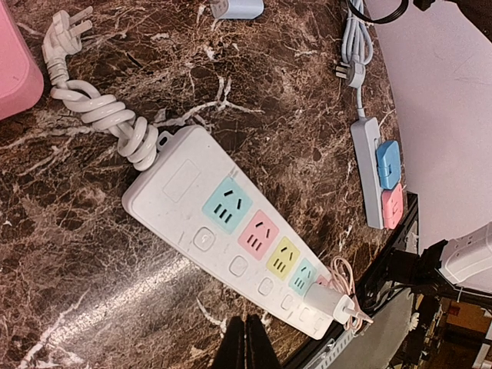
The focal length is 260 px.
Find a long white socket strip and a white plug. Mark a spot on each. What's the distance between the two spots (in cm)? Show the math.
Long white socket strip: pixel (195, 199), depth ≈ 18.2 cm
White plug: pixel (62, 42), depth ≈ 12.3 cm
Offset across the image ≈ 12.8 cm
Depth offset = 18.2 - 12.3 = 5.9 cm
Total distance = √(offset across the image² + depth offset²) = √(12.8² + 5.9²) = 14.1 cm
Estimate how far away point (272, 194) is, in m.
0.265
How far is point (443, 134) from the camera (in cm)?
44.5
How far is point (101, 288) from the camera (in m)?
0.172
